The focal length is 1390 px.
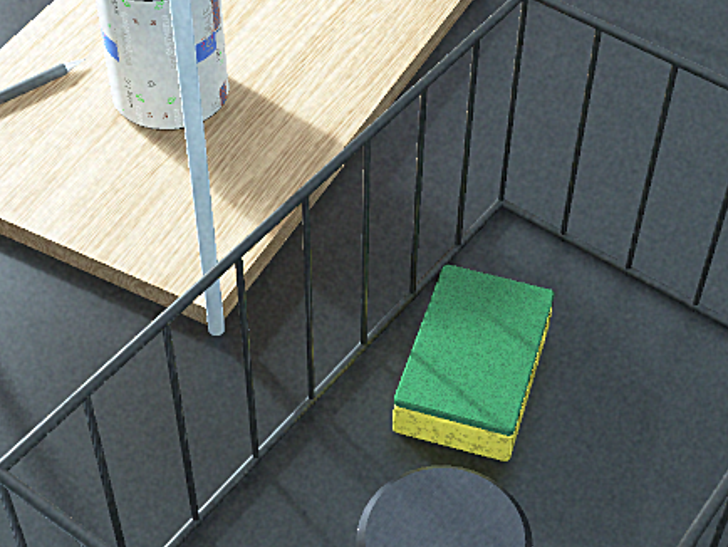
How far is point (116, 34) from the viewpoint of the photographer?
2.684 ft

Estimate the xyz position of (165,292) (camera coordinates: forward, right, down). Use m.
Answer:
(0.790, -0.113, 0.011)

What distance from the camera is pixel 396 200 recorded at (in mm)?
857

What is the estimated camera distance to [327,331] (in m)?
0.790

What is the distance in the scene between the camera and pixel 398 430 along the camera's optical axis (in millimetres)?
742

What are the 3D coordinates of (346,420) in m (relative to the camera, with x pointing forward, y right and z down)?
(0.751, -0.009, 0.079)

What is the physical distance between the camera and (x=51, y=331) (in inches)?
31.05

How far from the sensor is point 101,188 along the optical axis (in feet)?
2.753

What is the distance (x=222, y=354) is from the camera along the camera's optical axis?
2.555 ft

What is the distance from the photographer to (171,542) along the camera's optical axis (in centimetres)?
69.5

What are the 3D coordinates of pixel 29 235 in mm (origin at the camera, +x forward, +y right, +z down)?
(821, -196, -22)

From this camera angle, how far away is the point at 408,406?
72.3cm
